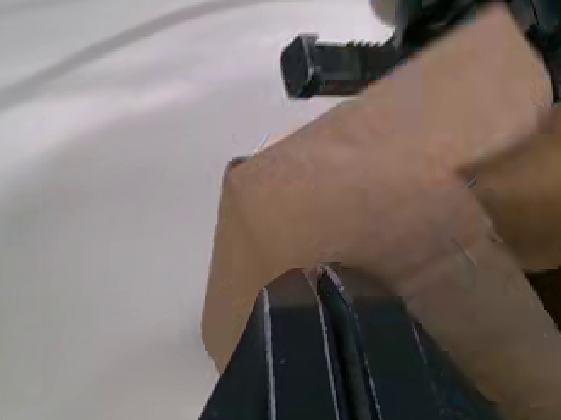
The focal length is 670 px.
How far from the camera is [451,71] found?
0.109 meters

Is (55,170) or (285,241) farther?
(55,170)

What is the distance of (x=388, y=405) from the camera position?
0.210ft

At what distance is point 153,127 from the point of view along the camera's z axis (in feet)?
0.690

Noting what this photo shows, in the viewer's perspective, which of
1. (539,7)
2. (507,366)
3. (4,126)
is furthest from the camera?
(4,126)

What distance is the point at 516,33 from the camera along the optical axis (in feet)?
0.353

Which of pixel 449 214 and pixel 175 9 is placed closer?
pixel 449 214

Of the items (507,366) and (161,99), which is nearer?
(507,366)

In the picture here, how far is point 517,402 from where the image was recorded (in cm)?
8.7

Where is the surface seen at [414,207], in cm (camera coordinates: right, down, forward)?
(2.1, 0.0, 10.5)

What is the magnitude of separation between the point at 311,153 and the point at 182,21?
13.6 cm

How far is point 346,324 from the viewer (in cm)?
7.9

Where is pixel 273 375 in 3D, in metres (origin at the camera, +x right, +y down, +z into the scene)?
(-0.001, 0.017, 0.067)

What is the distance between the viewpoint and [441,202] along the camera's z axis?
0.340 feet

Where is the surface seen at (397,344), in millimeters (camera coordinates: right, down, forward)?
(13, 15, 74)

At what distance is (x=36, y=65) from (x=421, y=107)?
6.02 inches

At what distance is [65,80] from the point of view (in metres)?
0.217

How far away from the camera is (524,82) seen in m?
0.105

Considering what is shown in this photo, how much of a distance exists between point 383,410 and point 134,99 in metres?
0.172

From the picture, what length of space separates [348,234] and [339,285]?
0.017 metres

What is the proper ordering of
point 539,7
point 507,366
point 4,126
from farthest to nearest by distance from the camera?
point 4,126, point 539,7, point 507,366

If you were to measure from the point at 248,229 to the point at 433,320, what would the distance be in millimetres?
37
